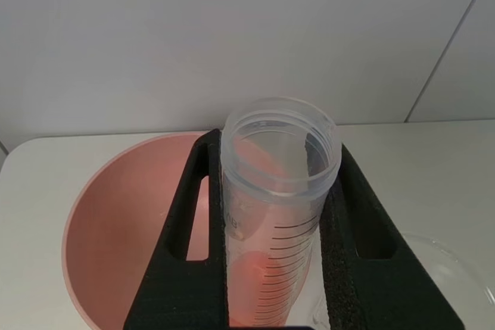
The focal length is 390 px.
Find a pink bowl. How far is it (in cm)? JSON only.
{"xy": [121, 206], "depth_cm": 27.7}
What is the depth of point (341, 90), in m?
0.345
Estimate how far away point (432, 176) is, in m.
0.351
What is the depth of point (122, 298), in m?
0.252
